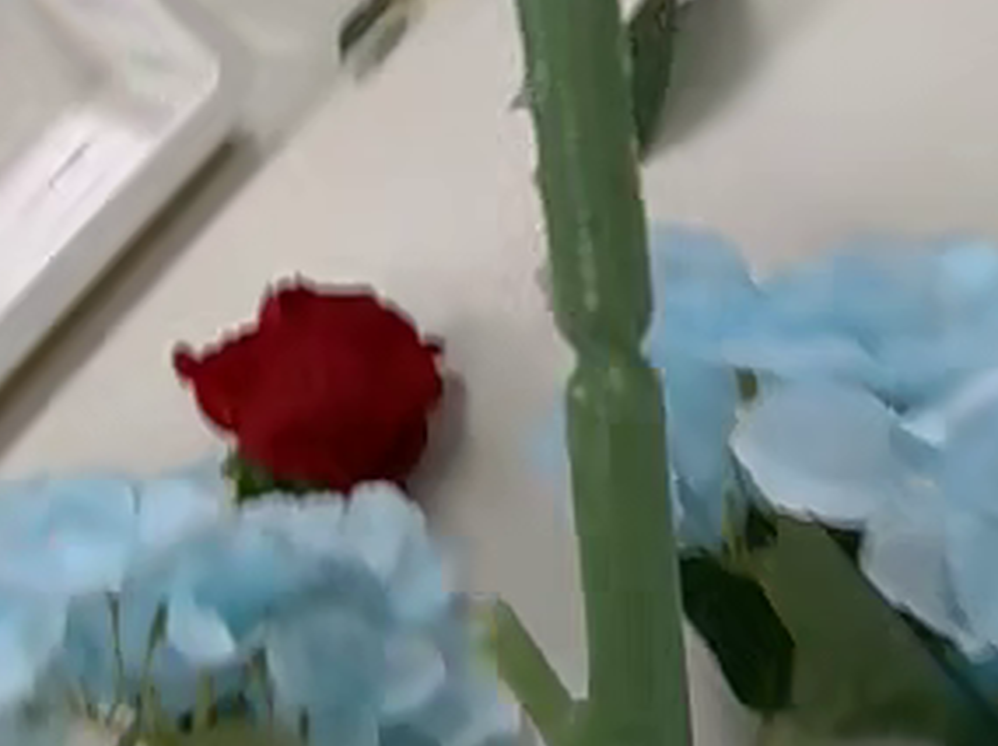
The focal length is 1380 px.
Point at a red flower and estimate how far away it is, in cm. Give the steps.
Position in the image: (313, 387)
Opposite edges: (235, 451), (419, 335)
Size in pixels = sqrt((419 - 235)**2 + (451 - 335)**2) = 218 px
True size ~ 7.0 cm
Distance = focal length * true size / size in pixels = 1380 * 7.0 / 218 = 44.3 cm
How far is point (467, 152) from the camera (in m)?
0.581
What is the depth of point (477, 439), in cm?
45.4
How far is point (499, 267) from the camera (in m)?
0.511
